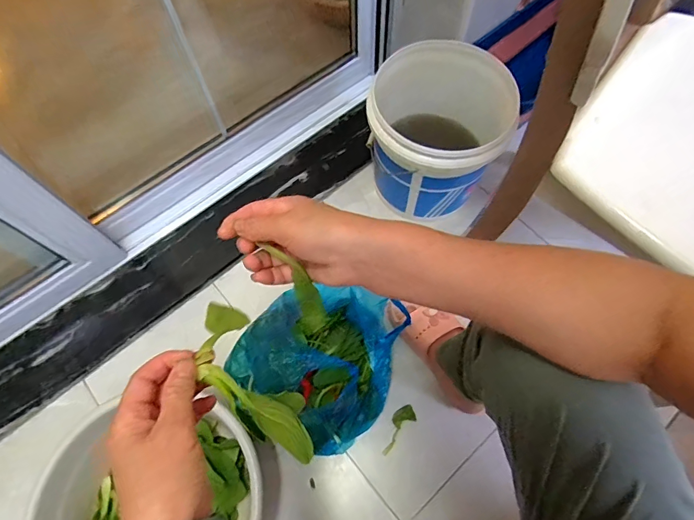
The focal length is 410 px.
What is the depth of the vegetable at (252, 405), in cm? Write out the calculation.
Opposite edges: (206, 308), (310, 461)
Physical span ≈ 15.8 cm
Apparent span = √((310 - 206)² + (461 - 308)²) = 185 px
Depth = focal length × physical span / apparent span = 410 × 15.8 / 185 = 35.0 cm
